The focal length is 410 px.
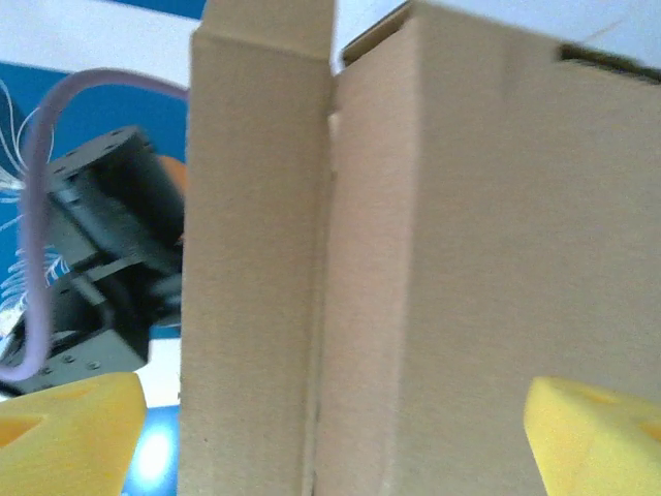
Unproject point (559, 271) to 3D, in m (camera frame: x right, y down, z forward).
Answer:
(0.076, 0.008, 0.134)

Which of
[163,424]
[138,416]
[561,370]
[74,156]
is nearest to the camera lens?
[138,416]

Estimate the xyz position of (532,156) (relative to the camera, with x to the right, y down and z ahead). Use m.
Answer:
(0.064, -0.029, 0.126)

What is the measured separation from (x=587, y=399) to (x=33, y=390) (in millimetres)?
266

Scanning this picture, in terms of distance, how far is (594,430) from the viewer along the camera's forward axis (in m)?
0.070

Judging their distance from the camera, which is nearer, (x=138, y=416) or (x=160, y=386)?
(x=138, y=416)

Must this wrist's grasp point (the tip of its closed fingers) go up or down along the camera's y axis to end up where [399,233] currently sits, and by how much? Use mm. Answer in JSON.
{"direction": "up", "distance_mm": 38}

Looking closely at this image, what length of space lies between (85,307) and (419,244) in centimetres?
20.7

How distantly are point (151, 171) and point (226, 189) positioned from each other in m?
0.098

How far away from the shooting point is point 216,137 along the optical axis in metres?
0.132

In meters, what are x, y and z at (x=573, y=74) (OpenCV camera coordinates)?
(0.077, -0.055, 0.127)

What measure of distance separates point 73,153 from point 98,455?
0.190m

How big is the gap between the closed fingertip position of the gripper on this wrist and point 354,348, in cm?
4.3

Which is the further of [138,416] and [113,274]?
[113,274]

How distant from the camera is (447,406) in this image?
0.126 meters

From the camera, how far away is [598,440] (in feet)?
0.228

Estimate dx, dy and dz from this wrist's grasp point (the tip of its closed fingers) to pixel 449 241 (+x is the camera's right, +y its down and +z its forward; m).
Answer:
(0.034, -0.036, 0.026)

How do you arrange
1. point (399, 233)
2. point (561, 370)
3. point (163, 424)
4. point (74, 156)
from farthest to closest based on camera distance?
1. point (163, 424)
2. point (74, 156)
3. point (561, 370)
4. point (399, 233)

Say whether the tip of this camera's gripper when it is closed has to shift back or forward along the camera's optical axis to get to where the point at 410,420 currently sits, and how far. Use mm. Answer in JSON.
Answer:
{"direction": "forward", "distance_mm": 29}

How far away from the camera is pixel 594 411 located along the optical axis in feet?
0.236

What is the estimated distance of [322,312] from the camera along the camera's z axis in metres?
0.152

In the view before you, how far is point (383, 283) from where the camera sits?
124 mm

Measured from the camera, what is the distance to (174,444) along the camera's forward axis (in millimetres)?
673

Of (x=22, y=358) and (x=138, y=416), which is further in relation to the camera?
(x=22, y=358)

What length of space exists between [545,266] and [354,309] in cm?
6.4

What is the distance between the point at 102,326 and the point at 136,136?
106 millimetres

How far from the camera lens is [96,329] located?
224mm
